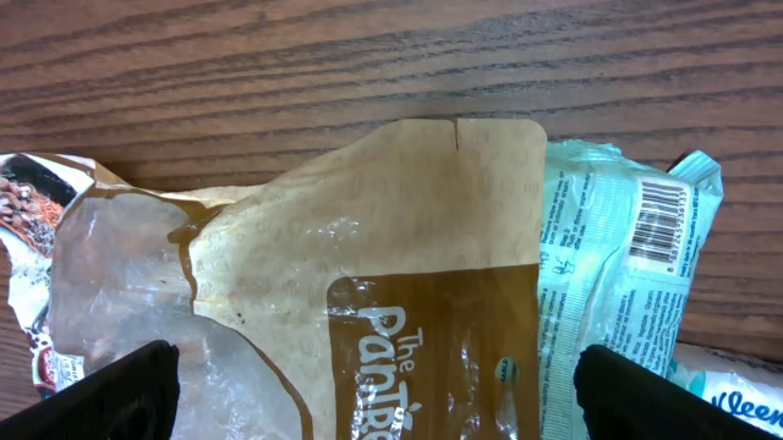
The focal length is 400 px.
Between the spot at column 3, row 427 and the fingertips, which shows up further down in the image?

The spot at column 3, row 427 is further down in the image.

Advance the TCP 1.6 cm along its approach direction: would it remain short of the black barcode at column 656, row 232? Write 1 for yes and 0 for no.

1

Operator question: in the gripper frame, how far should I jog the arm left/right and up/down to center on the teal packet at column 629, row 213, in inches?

The gripper should go 2.9 in to the right and 0.9 in up.

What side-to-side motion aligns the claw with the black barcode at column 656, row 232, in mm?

About 82 mm to the right, I think.

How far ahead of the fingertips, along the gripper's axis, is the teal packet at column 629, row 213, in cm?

Looks like 3.9 cm.

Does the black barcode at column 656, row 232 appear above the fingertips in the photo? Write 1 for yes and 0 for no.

1.

